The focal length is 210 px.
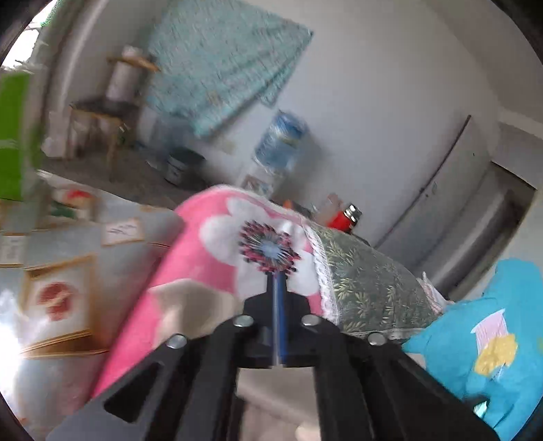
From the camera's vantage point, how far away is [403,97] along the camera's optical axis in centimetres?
130.2

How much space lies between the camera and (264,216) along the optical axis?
42.5 cm

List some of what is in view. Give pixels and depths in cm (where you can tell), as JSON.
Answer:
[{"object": "blue printed cloth", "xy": [492, 344]}, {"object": "green leaf-patterned cushion", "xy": [368, 282], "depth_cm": 38.3}, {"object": "beige garment", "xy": [272, 403]}, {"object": "pink flowered blanket", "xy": [217, 244], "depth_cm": 31.2}]

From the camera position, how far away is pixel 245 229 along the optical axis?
0.37m

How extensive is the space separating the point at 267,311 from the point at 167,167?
4.644 feet

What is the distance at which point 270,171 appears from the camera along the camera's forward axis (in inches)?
55.93

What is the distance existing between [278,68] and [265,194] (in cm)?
92.4

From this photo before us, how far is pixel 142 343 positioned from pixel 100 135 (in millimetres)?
1525

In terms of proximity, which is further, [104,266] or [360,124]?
[360,124]

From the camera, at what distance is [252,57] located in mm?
1158

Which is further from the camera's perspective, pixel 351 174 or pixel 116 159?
pixel 351 174

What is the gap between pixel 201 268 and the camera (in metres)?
0.27

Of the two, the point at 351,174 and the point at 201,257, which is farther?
the point at 351,174

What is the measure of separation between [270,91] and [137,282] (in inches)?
57.92

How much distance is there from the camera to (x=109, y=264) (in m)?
0.19

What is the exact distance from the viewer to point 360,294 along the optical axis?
355 millimetres

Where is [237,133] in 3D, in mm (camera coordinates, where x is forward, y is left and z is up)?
(1453, 248, 637)

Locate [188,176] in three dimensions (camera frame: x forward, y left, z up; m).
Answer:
(1.286, 0.531, 0.283)
